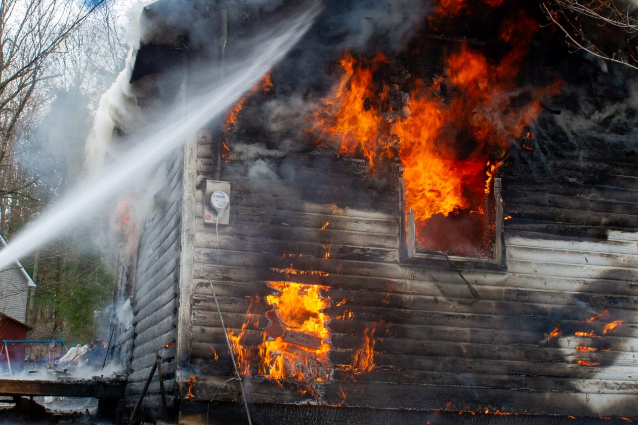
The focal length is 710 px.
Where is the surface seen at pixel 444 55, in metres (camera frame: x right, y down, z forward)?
(1.49, -1.90, 8.69)

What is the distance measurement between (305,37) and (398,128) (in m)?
1.52

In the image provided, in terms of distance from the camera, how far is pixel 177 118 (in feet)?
27.7

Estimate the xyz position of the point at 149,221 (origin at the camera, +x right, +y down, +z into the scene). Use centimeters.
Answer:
(-260, 13, 1064)

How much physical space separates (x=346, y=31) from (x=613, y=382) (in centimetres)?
506

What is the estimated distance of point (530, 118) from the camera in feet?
28.9

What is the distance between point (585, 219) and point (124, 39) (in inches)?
600

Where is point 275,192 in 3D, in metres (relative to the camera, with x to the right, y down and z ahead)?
(-0.49, -0.22, 7.88)

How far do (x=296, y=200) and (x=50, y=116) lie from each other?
12676 millimetres

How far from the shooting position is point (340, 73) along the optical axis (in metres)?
8.25

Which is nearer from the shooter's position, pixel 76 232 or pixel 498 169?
pixel 498 169

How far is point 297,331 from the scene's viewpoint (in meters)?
7.65

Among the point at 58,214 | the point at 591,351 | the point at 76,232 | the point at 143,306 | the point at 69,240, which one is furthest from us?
the point at 69,240

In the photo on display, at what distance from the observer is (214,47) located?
8.14 m

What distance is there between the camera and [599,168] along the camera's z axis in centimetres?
908

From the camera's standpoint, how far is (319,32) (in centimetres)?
813

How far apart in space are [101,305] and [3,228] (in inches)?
186

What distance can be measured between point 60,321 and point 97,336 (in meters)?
5.49

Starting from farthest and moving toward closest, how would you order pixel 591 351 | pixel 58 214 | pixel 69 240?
pixel 69 240 → pixel 591 351 → pixel 58 214

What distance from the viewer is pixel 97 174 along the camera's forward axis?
462 inches

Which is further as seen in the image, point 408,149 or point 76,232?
point 76,232

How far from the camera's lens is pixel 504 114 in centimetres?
871

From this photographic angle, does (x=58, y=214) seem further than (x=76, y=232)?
No
